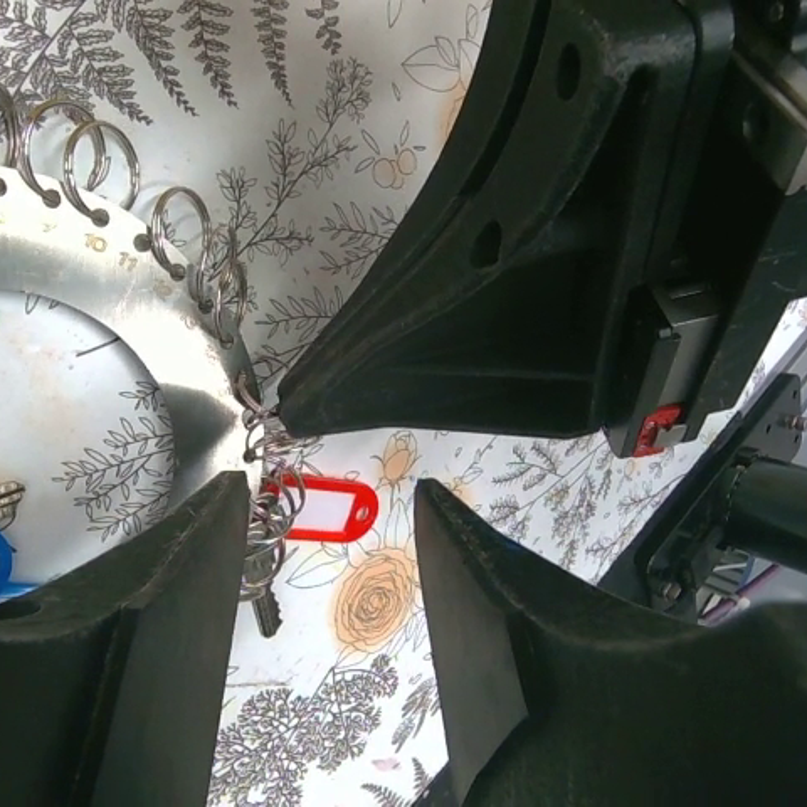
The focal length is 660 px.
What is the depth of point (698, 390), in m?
0.13
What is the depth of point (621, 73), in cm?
8.8
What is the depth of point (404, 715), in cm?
27.5
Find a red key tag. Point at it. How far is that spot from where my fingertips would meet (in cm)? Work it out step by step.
Where the fingertips would meet: pixel (328, 489), depth: about 14.9 cm
Red key tag: pixel (338, 513), depth: about 22.9 cm
Forward = object depth - fingertip depth = 22.9 - 14.9 = 8.0 cm
Right of the fingertips: about 0.3 cm
Down from the fingertips: about 1.8 cm
Straight-line distance = sqrt(forward^2 + right^2 + down^2) = sqrt(8.0^2 + 0.3^2 + 1.8^2) = 8.2 cm
